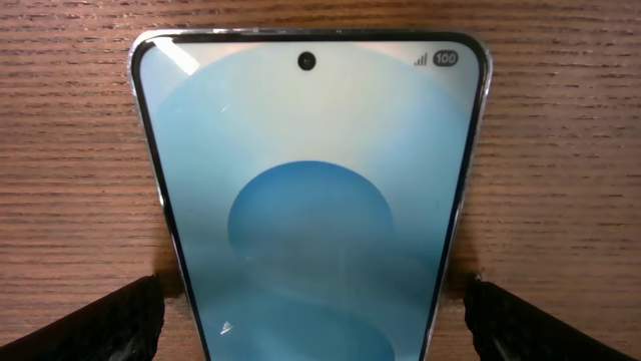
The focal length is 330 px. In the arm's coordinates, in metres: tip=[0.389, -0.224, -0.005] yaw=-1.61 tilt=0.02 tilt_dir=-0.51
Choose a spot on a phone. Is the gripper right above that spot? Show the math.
Phone: at (310, 124)
Spot straight below the gripper: (318, 296)
Error right in the image ~ -0.001 m
Error up in the image ~ 0.053 m
Image right, in the arm's axes = (cos(yaw), sin(yaw)) = (cos(-1.61), sin(-1.61)) = (-0.039, -0.999)
Image up, in the arm's axes = (-sin(yaw), cos(yaw)) = (0.999, -0.039)
Move = error right * image right + error up * image up = -0.001 * (-0.039, -0.999) + 0.053 * (0.999, -0.039) = (0.053, -0.001) m
Target = tip + move = (0.389, -0.224) + (0.053, -0.001) = (0.442, -0.225) m
Distance to move = sqrt(0.053**2 + (-0.001)**2) = 0.053 m
Lined up (within 0.02 m)? 0.053 >= 0.02, so no
